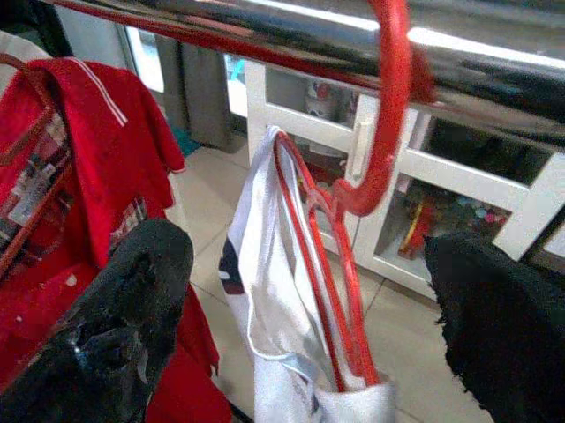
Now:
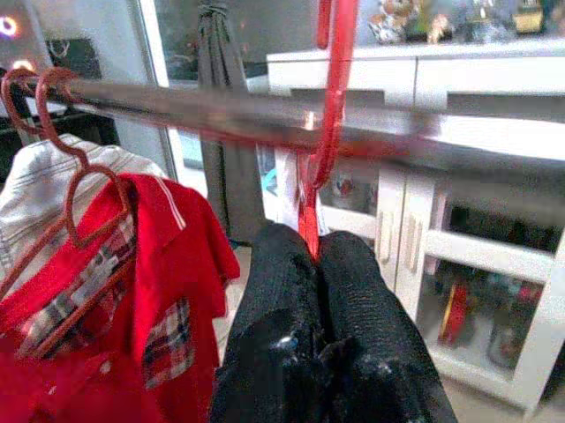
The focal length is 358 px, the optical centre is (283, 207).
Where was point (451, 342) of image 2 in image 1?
[410, 255]
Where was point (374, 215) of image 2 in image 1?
[351, 126]
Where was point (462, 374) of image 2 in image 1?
[415, 283]
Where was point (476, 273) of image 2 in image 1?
[447, 195]
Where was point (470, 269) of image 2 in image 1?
[442, 190]
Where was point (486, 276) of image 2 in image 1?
[457, 198]
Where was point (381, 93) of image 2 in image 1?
out of view
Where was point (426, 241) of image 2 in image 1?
[402, 159]
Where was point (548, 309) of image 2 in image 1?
[509, 235]
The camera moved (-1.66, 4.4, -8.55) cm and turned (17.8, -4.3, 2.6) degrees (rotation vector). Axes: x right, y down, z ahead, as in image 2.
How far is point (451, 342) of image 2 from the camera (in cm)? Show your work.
In image 1: (410, 255)
Lens distortion: small
Without the rotation = (410, 255) rotated by (-17.8, 4.3, -2.6) degrees = (461, 373)
Parallax in y = 373 - 342 = 31 px
Pixels from centre = 373 - 207 = 166 px
Depth = (focal length * move down - pixels from centre * move ahead) / parallax = (358 * 4.4 - 166 * (-8.55)) / 31 = (1575.2 - (-1419.3)) / 31 = 2994.5 / 31 = 96.6 cm
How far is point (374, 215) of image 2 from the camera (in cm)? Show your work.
In image 1: (351, 126)
Lens distortion: small
Without the rotation = (351, 126) rotated by (-17.8, 4.3, -2.6) degrees = (376, 235)
Parallax in y = 235 - 215 = 20 px
Pixels from centre = 235 - 207 = 28 px
Depth = (focal length * move down - pixels from centre * move ahead) / parallax = (358 * 4.4 - 28 * (-8.55)) / 20 = (1575.2 - (-239.4)) / 20 = 1814.6 / 20 = 90.7 cm
